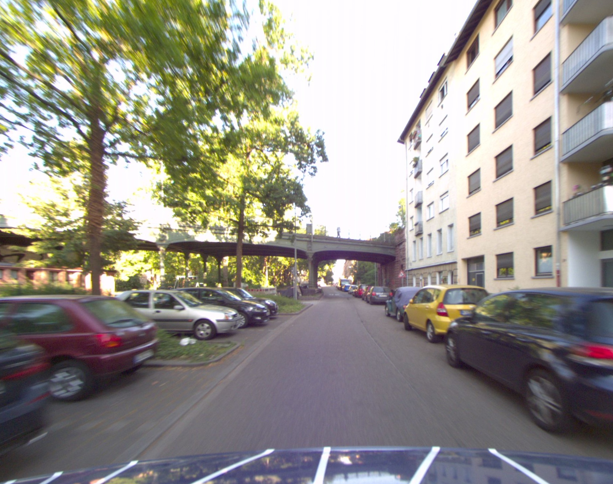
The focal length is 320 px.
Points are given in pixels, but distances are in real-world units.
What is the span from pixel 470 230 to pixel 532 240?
21.3ft

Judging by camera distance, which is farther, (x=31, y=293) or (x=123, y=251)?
(x=123, y=251)

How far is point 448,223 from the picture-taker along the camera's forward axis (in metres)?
23.8

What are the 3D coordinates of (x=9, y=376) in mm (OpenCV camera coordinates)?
(-2305, 1058, 2537)

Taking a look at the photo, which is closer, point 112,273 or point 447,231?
point 447,231

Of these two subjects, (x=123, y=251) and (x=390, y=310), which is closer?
(x=390, y=310)

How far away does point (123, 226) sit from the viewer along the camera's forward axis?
15.5 m

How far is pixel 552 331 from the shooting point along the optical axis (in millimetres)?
3122

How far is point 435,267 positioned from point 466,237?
5.76m

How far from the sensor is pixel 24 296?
13.0 metres

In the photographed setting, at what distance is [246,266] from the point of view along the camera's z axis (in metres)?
56.1

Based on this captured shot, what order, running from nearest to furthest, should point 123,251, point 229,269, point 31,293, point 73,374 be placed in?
point 73,374
point 31,293
point 123,251
point 229,269

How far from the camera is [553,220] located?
1294cm

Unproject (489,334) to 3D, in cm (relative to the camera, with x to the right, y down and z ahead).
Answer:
(257, 131, 421)

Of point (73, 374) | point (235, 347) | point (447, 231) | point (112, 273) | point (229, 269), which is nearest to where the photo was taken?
point (73, 374)

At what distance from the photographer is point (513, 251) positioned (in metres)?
15.5

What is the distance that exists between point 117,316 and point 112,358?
1.22m

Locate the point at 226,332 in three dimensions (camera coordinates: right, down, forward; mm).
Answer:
(-2210, 2541, 8794)

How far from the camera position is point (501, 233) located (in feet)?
54.7

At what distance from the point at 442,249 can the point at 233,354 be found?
73.8 ft

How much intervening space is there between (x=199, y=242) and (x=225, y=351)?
24.4 metres

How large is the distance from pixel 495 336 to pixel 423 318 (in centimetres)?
455

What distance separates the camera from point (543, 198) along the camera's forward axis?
45.0 ft
